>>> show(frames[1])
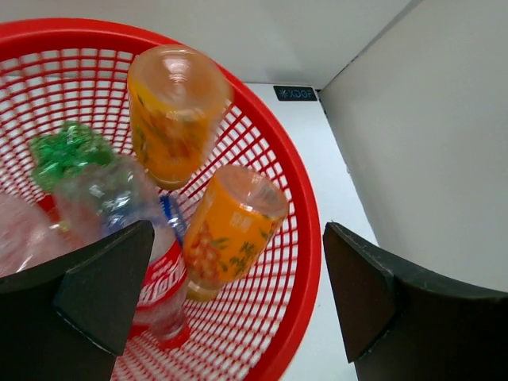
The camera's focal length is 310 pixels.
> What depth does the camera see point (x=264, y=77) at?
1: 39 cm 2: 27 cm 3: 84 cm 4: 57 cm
4
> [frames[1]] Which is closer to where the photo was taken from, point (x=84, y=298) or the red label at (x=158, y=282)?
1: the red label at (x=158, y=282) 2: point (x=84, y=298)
2
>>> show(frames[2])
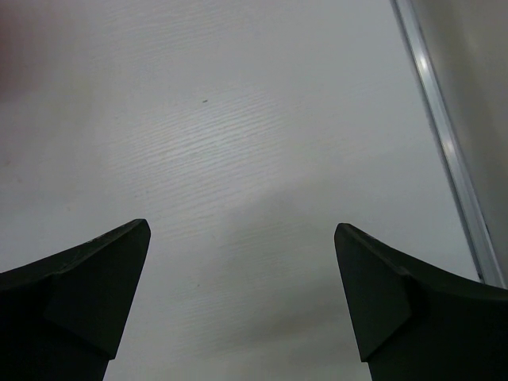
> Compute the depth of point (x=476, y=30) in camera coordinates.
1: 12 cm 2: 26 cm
2
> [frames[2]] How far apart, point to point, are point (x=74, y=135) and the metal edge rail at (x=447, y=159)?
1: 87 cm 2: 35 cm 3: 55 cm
2
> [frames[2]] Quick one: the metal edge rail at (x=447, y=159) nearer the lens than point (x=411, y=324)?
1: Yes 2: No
2
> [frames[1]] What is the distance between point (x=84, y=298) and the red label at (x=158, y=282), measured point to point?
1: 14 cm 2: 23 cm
1
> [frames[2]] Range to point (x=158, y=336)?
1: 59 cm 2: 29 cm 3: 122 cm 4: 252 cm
2
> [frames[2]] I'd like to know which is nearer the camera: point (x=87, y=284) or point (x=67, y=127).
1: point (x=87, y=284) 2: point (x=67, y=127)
1
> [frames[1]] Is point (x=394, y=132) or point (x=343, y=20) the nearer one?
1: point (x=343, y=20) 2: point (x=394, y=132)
1
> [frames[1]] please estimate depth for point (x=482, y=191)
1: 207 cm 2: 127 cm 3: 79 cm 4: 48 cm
4
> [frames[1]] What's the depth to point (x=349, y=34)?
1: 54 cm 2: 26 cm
1
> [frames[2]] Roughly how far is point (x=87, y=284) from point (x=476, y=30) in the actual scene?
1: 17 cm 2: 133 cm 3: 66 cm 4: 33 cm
4
